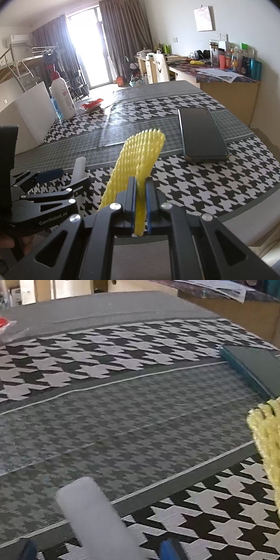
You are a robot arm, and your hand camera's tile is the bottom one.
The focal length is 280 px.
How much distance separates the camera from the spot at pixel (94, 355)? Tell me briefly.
Somewhere near 10 inches.
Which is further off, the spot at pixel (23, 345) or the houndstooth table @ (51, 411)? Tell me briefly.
I'd go with the spot at pixel (23, 345).
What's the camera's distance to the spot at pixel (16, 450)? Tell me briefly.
Somewhere near 6 inches.
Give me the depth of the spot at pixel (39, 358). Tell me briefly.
Approximately 10 inches.
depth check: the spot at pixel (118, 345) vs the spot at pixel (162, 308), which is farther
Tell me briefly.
That would be the spot at pixel (162, 308).
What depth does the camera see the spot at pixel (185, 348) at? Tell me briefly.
About 12 inches from the camera.
